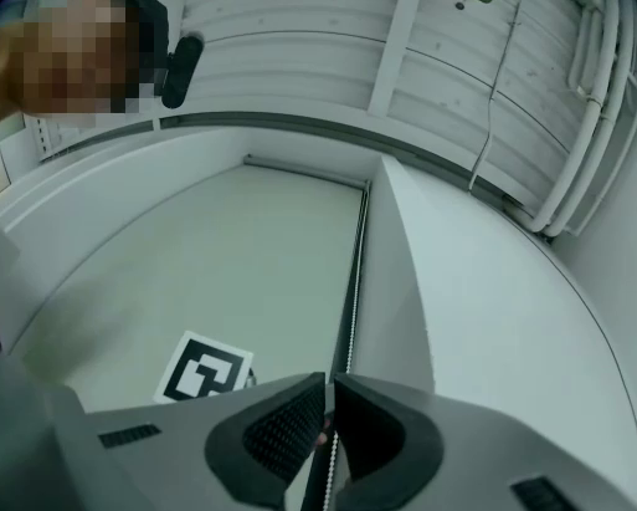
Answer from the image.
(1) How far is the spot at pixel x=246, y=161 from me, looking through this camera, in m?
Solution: approx. 1.03 m
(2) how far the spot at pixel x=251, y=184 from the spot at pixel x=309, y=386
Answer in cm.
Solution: approx. 89 cm
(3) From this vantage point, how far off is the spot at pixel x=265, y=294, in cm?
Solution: approx. 39 cm
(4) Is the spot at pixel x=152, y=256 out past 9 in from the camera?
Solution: yes
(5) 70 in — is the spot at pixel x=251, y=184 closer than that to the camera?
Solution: yes
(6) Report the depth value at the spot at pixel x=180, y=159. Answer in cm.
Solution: approx. 63 cm
